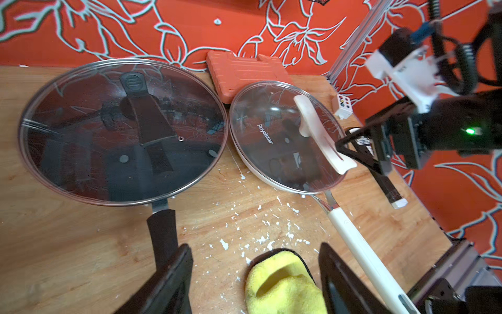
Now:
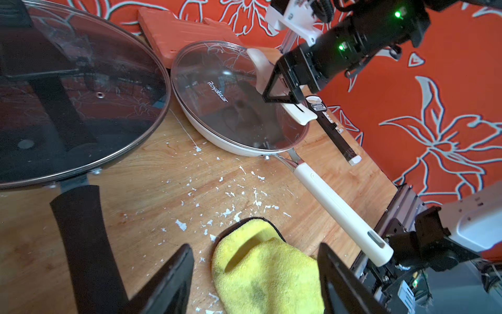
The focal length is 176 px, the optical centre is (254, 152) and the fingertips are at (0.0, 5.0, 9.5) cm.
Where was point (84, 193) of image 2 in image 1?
[167, 216]
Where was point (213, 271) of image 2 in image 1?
[246, 293]
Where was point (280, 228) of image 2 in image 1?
[309, 263]
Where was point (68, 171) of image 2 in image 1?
[159, 198]
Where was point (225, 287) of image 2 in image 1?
[255, 310]
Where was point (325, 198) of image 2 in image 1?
[356, 248]
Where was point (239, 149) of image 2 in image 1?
[278, 187]
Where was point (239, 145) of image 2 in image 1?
[279, 185]
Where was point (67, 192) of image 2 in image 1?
[156, 213]
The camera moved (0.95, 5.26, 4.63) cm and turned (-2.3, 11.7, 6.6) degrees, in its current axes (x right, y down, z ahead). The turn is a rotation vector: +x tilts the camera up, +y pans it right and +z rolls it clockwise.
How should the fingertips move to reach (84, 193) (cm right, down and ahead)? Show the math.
In image 1: (167, 216)
Lens distortion: small
Without the rotation = (167, 216) rotated by (2.3, -11.7, -6.6) degrees = (128, 229)
Shift in x = 128 − 84 = 44 px
Pixels from centre = 128 − 254 = -126 px
Depth = (focal length × move right − pixels from centre × move ahead) ÷ shift = (176 × 0.95 − (-126) × 4.63) ÷ 44 = (167.2 − (-583.38)) ÷ 44 = 750.58 ÷ 44 = 17.1 cm
Right of the camera ≈ -16.6 cm
Down from the camera ≈ 3.8 cm
From the fingertips = (right, down, depth) − fingertips = (-16.6, 3.8, 17.1) − (0.0, 5.0, 9.5) = (-16.6, -1.2, 7.6) cm
Is that point where the fingertips would close? no
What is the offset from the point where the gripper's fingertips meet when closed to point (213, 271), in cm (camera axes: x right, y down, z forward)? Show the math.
In image 1: (246, 293)
Lens distortion: small, but non-square pixels can throw off triangulation
Depth by eye ≈ 24.8 cm
Right of the camera ≈ -5.7 cm
Down from the camera ≈ 15.8 cm
From the fingertips = (right, down, depth) − fingertips = (-5.7, 15.8, 24.8) − (0.0, 5.0, 9.5) = (-5.7, 10.8, 15.3) cm
Is that point where the fingertips would close? no
